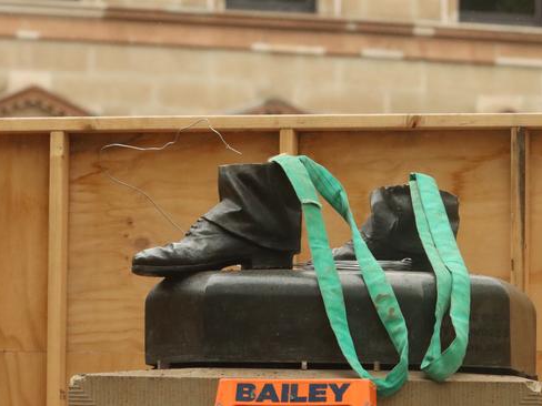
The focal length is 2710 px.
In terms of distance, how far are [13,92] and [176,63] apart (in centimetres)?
141

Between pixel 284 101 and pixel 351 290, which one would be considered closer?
pixel 351 290

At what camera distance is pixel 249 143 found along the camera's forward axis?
31.2 ft

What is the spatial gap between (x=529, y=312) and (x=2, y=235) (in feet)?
10.6

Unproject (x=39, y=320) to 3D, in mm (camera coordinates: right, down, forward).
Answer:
(-825, 418, 9644)

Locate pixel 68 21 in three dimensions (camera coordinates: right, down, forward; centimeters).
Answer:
(-171, -153, 2284)

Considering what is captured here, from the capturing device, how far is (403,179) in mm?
9479

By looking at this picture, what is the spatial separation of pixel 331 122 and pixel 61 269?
42.7 inches

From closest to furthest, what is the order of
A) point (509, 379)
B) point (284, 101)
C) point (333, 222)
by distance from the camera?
point (509, 379) < point (333, 222) < point (284, 101)

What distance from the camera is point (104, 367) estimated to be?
31.0 ft

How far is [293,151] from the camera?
371 inches

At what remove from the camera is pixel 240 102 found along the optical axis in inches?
886

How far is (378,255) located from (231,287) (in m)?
0.93

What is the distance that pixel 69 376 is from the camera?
31.1 feet

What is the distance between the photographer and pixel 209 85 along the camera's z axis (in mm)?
22581

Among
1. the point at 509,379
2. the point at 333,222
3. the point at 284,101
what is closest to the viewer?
the point at 509,379

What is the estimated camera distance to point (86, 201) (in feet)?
31.8

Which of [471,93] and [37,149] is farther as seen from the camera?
[471,93]

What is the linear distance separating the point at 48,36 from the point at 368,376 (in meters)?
16.7

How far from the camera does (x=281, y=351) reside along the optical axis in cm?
649

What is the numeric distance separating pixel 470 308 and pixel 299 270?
1.58 feet

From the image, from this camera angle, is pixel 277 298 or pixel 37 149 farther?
pixel 37 149

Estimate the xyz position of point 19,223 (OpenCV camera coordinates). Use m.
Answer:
(-0.91, 0.07, 9.74)
